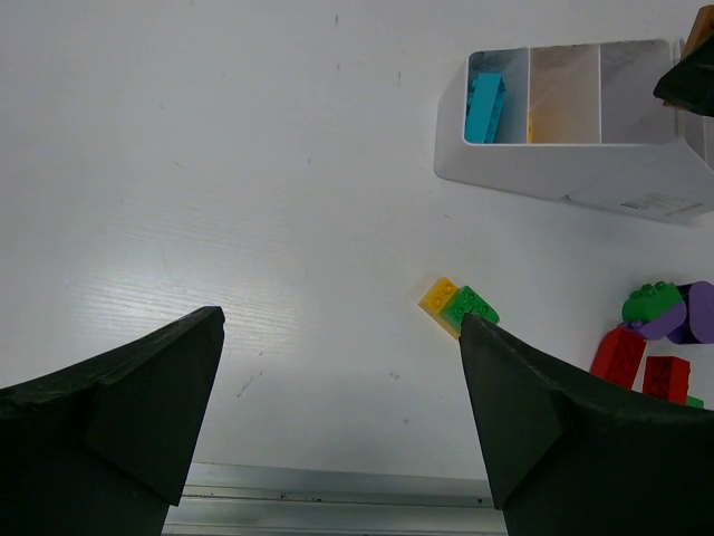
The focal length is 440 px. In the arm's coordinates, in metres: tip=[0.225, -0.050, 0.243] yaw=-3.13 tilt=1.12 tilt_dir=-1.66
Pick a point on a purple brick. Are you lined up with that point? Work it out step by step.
Purple brick: pixel (697, 328)
Where the gripper would land if it went straight down: (292, 350)
Error right in the picture ~ 0.389 m
Error up in the picture ~ 0.025 m
Picture right, in the arm's axes = (cos(yaw), sin(yaw)) = (cos(-3.13), sin(-3.13)) = (-1.000, -0.012)
Picture up, in the arm's axes = (-sin(yaw), cos(yaw)) = (0.012, -1.000)
Move = error right * picture right + error up * picture up = 0.389 * (-1.000, -0.012) + 0.025 * (0.012, -1.000) = (-0.389, -0.030) m
Goal = tip + move = (0.225, -0.050) + (-0.389, -0.030) = (-0.164, -0.080) m
Length of the move = sqrt((-0.389)**2 + (-0.030)**2) = 0.390 m
Lined up (within 0.02 m)? 0.390 >= 0.02, so no
